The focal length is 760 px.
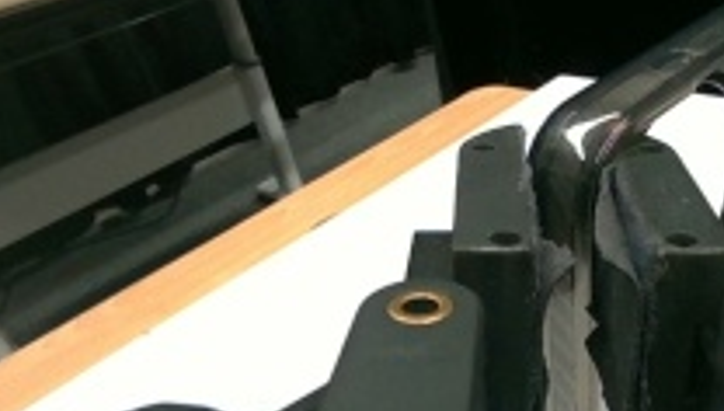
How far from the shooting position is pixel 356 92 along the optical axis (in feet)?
8.700

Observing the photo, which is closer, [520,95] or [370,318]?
[370,318]

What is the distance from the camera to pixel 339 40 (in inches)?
100.62

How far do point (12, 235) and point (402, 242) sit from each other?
4.800 feet

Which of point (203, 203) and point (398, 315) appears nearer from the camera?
point (398, 315)

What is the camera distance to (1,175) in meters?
1.716

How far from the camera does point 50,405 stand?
421 mm

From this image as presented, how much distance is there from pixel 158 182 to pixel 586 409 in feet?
7.400

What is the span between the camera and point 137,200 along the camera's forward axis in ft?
7.380

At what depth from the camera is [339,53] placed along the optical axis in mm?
2569

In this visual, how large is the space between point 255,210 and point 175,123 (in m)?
0.332

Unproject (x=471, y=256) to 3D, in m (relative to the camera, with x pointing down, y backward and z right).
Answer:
(0.005, -0.081, 0.012)

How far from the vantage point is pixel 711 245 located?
76 mm

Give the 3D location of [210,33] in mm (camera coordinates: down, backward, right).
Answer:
(-481, -2236, -407)

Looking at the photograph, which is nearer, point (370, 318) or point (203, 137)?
point (370, 318)

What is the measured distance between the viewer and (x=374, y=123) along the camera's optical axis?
2.358 metres

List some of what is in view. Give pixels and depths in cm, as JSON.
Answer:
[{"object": "case", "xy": [673, 67], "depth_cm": 11.2}]

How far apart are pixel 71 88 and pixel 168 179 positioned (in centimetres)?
36.6
